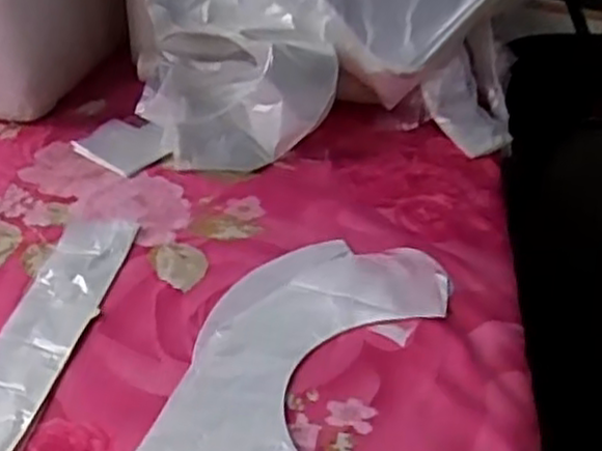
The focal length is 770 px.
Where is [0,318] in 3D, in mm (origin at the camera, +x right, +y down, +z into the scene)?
(-223, 69, 556)

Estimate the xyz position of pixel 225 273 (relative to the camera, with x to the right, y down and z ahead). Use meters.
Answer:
(-0.062, 0.039, 0.624)

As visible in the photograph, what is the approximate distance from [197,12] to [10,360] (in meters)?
0.43

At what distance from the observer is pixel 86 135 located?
0.79 metres

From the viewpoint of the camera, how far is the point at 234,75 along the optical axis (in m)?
0.82

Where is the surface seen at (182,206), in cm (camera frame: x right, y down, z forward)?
(-10.9, -1.7, 69.8)

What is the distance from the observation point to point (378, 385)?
52.5 centimetres

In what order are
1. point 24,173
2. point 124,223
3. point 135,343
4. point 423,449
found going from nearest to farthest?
point 423,449, point 135,343, point 124,223, point 24,173

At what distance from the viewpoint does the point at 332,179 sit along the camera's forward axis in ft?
2.47

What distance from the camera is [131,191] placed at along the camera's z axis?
2.322 feet

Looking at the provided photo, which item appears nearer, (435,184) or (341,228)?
(341,228)

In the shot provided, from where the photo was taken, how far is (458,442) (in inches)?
18.83

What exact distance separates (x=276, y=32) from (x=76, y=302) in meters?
0.38

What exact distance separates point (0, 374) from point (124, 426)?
0.10 meters

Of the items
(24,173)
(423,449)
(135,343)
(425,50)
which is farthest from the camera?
(425,50)

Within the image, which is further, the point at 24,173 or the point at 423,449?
the point at 24,173

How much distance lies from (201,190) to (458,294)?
25.9 cm

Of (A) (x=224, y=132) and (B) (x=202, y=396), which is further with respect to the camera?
(A) (x=224, y=132)

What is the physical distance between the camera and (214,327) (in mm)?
561

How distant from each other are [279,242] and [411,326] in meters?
0.14

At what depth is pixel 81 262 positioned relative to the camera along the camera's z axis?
61.4 centimetres

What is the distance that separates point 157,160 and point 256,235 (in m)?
0.15

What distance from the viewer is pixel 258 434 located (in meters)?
0.48
